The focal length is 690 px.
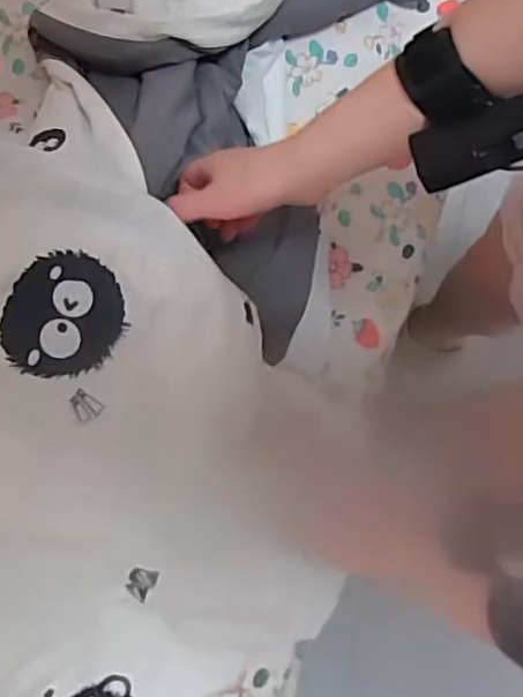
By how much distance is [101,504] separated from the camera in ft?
1.706

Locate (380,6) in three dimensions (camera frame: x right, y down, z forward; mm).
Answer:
(136, -380, 713)

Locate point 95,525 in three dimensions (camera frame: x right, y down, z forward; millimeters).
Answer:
(-119, 115, 522)

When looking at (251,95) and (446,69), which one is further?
(251,95)

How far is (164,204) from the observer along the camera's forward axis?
473 millimetres

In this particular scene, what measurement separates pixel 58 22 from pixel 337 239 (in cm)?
35.8

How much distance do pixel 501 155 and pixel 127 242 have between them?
23.9cm

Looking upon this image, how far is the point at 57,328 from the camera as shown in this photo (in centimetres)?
46.5

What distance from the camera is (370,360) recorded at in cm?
73.5

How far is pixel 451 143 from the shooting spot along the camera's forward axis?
374 millimetres

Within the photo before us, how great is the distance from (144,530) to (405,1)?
591mm

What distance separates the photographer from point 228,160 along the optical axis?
47.4 cm

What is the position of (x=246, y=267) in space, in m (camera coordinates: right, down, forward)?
(-0.013, -0.071, 0.570)

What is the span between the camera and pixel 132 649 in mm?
588

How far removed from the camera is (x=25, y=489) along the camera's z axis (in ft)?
1.638

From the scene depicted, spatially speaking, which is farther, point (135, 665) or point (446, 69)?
point (135, 665)

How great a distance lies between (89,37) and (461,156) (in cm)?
37.5

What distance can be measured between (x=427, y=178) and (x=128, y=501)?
310mm

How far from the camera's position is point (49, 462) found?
1.630 feet

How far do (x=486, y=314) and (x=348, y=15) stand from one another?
41.7 cm
